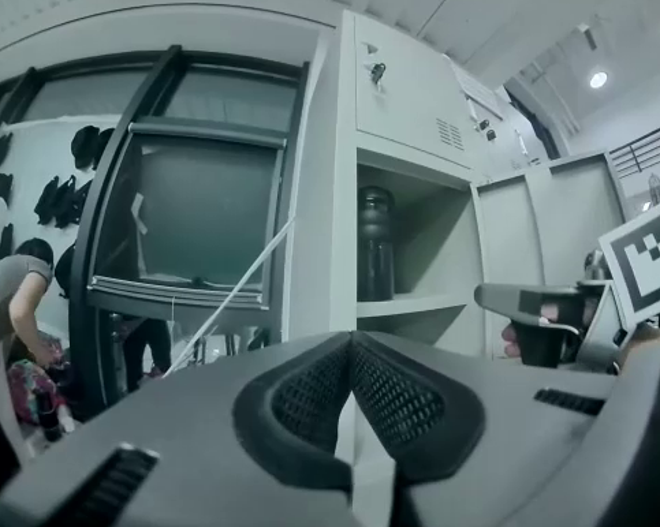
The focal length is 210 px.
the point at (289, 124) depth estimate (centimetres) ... 118.3
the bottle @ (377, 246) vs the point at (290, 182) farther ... point at (290, 182)
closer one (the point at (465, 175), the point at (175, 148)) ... point at (465, 175)
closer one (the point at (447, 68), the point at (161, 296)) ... point at (447, 68)
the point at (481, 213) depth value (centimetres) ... 32.7
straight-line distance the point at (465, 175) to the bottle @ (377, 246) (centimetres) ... 22.8
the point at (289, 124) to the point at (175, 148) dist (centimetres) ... 71.9
